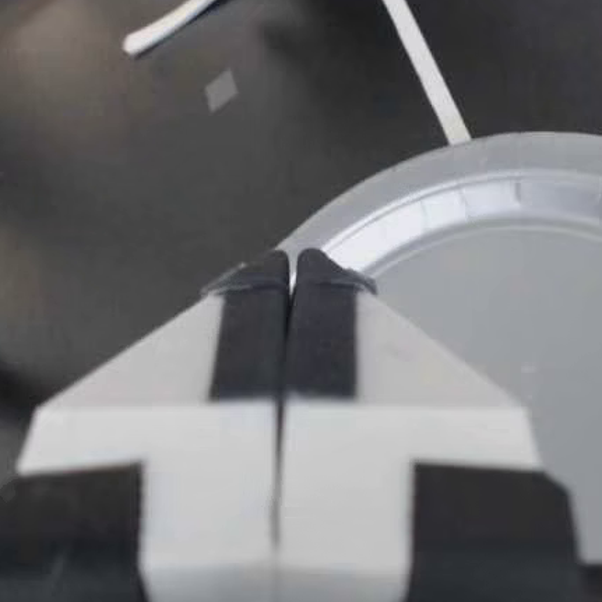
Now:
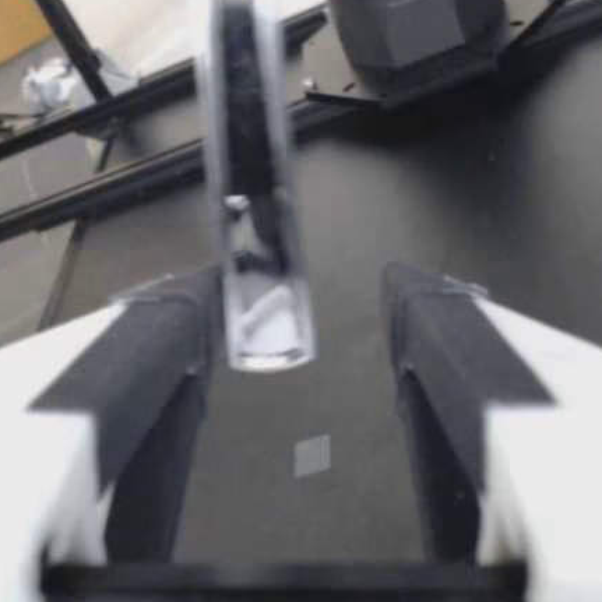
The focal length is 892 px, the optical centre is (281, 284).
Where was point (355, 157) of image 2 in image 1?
out of view
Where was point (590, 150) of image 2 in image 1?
out of view
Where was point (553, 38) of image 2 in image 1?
out of view
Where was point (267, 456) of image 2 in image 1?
[184, 106]
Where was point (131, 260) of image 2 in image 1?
[25, 0]
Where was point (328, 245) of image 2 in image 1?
out of view
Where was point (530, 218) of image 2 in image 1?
out of view
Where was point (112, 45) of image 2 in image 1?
out of view
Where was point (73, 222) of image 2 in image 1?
out of view
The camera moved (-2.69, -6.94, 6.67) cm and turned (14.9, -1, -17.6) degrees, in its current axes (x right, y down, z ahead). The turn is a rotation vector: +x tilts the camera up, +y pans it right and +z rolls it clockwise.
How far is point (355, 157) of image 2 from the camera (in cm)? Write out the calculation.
Same point in image 1: out of view, so can't triangulate
Depth ≈ 66.6 cm
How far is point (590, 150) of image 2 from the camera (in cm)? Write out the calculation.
Same point in image 1: out of view, so can't triangulate
Depth ≈ 55.1 cm
